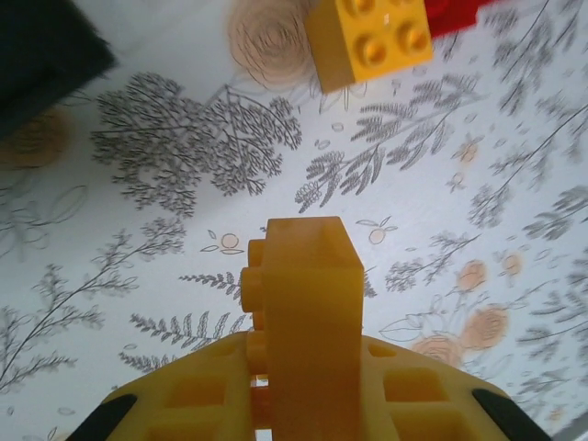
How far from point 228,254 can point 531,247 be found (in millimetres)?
174

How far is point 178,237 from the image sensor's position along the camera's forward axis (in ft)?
0.525

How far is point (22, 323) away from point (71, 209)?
0.055 m

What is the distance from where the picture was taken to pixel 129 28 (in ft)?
0.451

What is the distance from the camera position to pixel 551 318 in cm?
22.4

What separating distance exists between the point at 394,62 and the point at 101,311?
0.523 ft

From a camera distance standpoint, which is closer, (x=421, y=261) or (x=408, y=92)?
(x=408, y=92)

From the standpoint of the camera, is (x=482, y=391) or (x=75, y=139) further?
(x=75, y=139)

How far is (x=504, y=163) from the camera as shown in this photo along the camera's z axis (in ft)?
0.624

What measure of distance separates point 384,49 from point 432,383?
10.4 centimetres

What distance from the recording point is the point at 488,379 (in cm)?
22.4

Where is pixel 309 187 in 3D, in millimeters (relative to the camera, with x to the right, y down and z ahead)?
(6, -16, 169)

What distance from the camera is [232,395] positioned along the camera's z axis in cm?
6.3

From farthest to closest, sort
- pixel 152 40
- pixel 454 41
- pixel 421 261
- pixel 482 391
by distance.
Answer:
pixel 421 261
pixel 454 41
pixel 152 40
pixel 482 391

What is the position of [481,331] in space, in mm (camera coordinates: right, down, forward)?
(111, 66, 213)

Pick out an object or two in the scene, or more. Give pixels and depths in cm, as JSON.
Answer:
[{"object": "orange-yellow Lego brick", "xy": [308, 276], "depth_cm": 6.5}]

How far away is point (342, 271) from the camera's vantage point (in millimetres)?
66

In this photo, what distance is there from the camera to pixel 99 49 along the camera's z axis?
10.7cm
